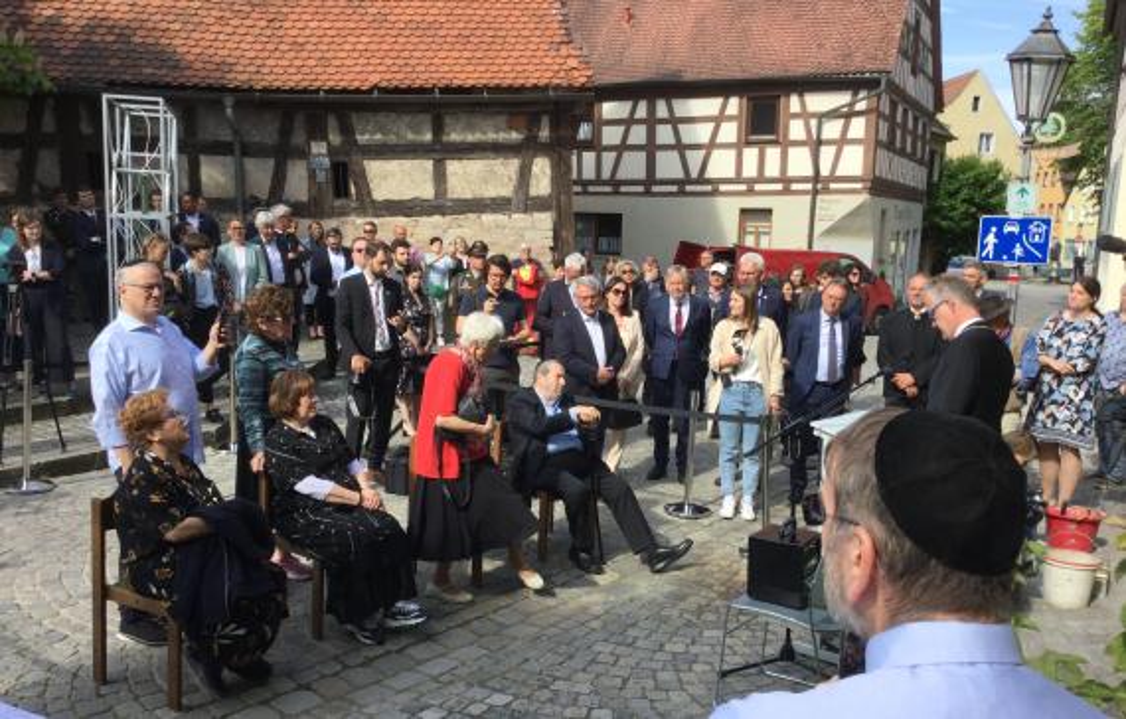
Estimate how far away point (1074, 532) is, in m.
5.86
